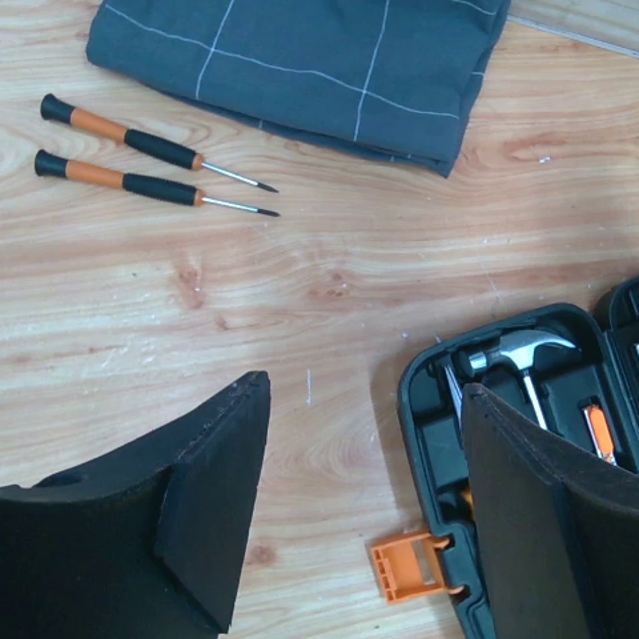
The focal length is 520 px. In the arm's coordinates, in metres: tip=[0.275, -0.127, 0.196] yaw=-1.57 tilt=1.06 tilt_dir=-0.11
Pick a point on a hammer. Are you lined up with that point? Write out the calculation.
Hammer: at (515, 346)
Spot straight below the gripper: (311, 401)
Gap right in the image ≈ 0.126 m
Gap up in the image ≈ 0.037 m
Image right, in the arm's axes = (cos(yaw), sin(yaw)) = (cos(-1.57), sin(-1.57)) = (0.001, -1.000)
Image up, in the arm's axes = (-sin(yaw), cos(yaw)) = (1.000, 0.001)
Move = gap right · image right + gap up · image up = 0.126 · (0.001, -1.000) + 0.037 · (1.000, 0.001) = (0.037, -0.126) m
Target = tip + move = (0.275, -0.127) + (0.037, -0.126) = (0.312, -0.253) m
Length of the move = √(0.037² + (-0.126)²) = 0.131 m
Lined up (within 0.02 m)? 0.131 ≥ 0.02, so no
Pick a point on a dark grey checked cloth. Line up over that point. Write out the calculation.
Dark grey checked cloth: at (374, 79)
Spot straight below the gripper: (311, 401)
Gap right in the image ≈ 0.029 m
Gap up in the image ≈ 0.202 m
Image right, in the arm's axes = (cos(yaw), sin(yaw)) = (cos(-1.57), sin(-1.57)) = (0.001, -1.000)
Image up, in the arm's axes = (-sin(yaw), cos(yaw)) = (1.000, 0.001)
Move = gap right · image right + gap up · image up = 0.029 · (0.001, -1.000) + 0.202 · (1.000, 0.001) = (0.202, -0.029) m
Target = tip + move = (0.275, -0.127) + (0.202, -0.029) = (0.477, -0.156) m
Length of the move = √(0.202² + (-0.029)²) = 0.204 m
Lined up to begin with (within 0.02 m)? 0.204 ≥ 0.02, so no
